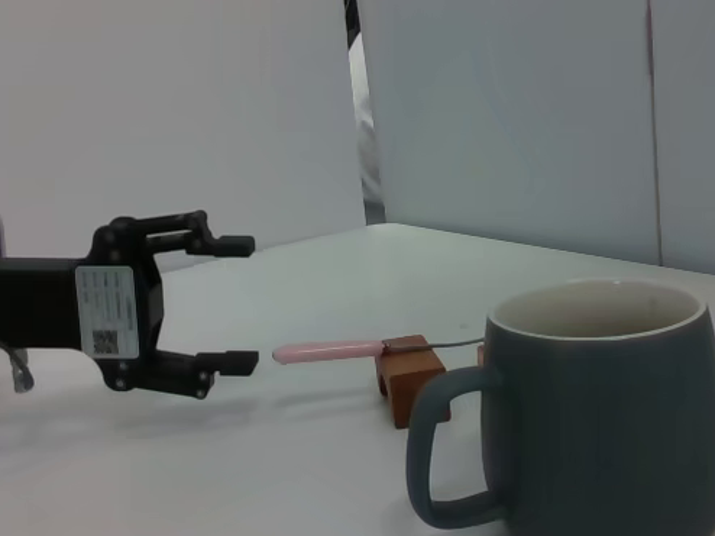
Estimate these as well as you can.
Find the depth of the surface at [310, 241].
Approximately 99.0 cm

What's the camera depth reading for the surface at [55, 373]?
Approximately 61.5 cm

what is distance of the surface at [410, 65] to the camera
Approximately 92.4 cm

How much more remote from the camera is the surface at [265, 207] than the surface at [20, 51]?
Approximately 15.1 cm

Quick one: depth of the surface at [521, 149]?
Approximately 81.2 cm

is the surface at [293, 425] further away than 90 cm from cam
No

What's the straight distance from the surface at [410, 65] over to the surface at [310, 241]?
Approximately 22.4 cm

